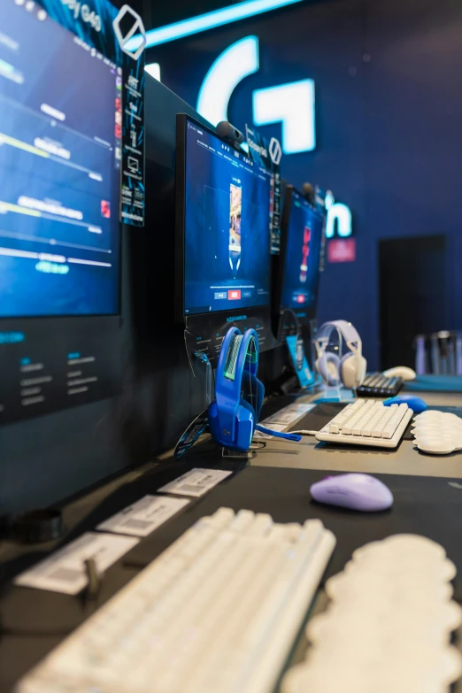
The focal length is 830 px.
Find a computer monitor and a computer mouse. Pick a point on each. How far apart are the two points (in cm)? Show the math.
Computer monitor: at (220, 225), depth ~ 156.3 cm
Computer mouse: at (353, 492), depth ~ 117.2 cm
Gap in the image plane ~ 47.3 cm
Depth gap = 156.3 - 117.2 = 39.1 cm
Straight-line distance = sqrt(gap in the image plane**2 + depth gap**2) = sqrt(47.3**2 + 39.1**2) = 61.4 cm
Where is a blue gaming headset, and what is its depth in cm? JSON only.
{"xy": [239, 394], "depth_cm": 142.5}
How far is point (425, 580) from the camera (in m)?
0.953
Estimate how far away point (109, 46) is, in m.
1.222
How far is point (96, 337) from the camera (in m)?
1.252
